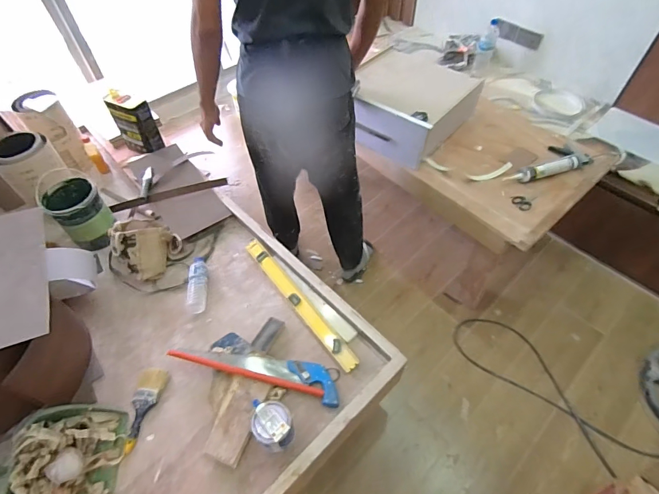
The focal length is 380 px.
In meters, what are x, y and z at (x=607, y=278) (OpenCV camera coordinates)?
(1.285, 0.144, 1.756)

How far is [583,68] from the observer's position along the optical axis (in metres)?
1.82

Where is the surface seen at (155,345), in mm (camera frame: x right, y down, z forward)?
(-559, 316, 1220)

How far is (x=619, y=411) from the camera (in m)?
1.43

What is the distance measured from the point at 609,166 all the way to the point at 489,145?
1.504 feet

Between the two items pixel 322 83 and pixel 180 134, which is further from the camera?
pixel 180 134

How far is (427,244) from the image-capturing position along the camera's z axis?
1971mm

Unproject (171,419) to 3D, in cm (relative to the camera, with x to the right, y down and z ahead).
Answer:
(-45.2, 49.4, 109.0)

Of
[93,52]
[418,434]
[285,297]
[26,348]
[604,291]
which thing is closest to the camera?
[26,348]

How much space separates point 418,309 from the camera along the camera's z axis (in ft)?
5.52

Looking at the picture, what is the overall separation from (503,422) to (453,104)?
1.20 metres

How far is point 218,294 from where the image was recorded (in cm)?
134.4

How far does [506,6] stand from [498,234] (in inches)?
54.22

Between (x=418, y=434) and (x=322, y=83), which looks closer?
(x=322, y=83)

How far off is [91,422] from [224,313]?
462mm

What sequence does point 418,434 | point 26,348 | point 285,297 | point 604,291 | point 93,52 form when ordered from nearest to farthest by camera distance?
1. point 26,348
2. point 285,297
3. point 418,434
4. point 604,291
5. point 93,52

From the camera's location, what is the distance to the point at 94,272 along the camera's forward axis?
121.0 cm

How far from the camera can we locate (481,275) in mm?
1521

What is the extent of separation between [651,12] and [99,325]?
93.80 inches

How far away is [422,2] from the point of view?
7.423 ft

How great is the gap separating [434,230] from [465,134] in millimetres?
551

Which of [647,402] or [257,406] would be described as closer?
[257,406]

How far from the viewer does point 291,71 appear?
104.9 centimetres
